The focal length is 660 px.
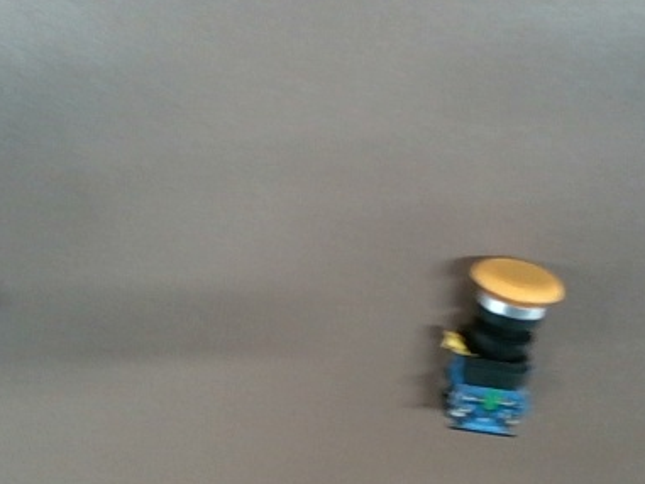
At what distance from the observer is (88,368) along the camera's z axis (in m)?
0.319

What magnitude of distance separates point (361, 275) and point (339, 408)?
0.235ft

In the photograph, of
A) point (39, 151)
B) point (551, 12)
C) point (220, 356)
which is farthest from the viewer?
point (220, 356)

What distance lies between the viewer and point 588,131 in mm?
281

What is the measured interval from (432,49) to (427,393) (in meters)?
0.160

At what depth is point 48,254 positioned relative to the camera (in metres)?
0.303

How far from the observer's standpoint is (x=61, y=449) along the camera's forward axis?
0.332 meters

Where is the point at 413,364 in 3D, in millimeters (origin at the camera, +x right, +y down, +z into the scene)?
(45, 60, 315)

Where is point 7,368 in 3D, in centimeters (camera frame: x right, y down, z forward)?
(-15.1, 6.1, 32.0)

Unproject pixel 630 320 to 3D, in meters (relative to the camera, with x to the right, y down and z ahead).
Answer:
(0.149, 0.038, 0.305)

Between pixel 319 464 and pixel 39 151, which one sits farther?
pixel 319 464

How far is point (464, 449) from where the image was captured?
32.8 cm

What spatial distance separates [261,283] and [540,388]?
0.148 metres

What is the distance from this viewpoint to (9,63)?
28.1 cm

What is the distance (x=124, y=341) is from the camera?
12.39 inches

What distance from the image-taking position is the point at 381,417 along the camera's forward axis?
324 millimetres

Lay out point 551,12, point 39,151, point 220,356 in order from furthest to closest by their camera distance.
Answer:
point 220,356 > point 39,151 > point 551,12

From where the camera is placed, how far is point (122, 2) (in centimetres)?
27.3

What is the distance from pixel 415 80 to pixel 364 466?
0.192m

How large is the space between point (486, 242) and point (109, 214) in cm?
16.9

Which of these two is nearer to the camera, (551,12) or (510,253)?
(551,12)

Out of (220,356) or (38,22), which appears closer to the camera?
(38,22)

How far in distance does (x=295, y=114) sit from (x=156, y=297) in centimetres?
10.5
